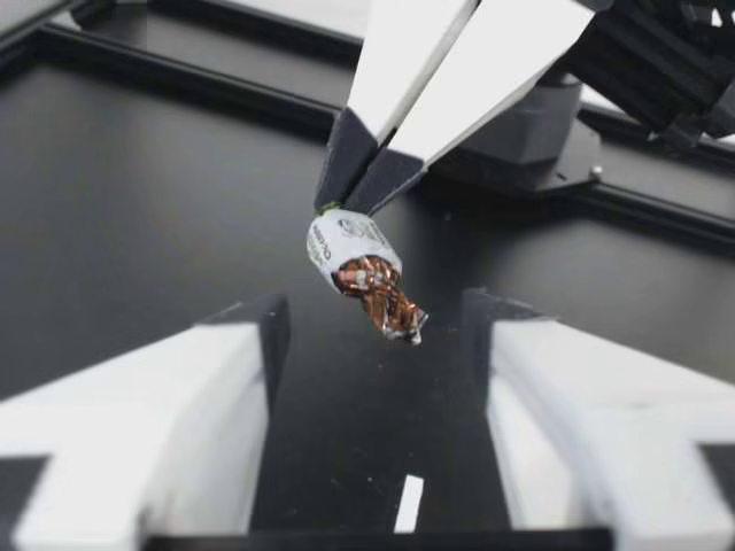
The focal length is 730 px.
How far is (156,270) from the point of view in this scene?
0.467 m

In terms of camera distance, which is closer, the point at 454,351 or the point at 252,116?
the point at 454,351

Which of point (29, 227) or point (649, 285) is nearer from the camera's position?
point (29, 227)

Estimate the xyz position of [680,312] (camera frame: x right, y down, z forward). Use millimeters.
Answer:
(213, 30, 539)

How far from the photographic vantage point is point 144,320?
16.94 inches

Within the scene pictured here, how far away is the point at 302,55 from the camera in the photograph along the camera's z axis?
75.9 cm

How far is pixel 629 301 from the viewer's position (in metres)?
0.538

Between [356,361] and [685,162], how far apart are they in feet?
1.549

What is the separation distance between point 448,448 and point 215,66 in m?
0.468

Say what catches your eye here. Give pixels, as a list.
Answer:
- brown twist [391, 308]

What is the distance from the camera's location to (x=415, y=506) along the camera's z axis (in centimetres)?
36.6

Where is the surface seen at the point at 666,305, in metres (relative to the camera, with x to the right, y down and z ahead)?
(0.204, 0.025, 0.543)

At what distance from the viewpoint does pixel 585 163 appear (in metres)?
0.642

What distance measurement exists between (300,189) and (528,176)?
0.190m

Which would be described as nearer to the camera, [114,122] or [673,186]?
[114,122]

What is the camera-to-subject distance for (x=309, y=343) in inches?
17.39

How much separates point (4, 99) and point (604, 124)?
22.34 inches

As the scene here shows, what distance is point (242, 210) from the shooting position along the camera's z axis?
1.747ft
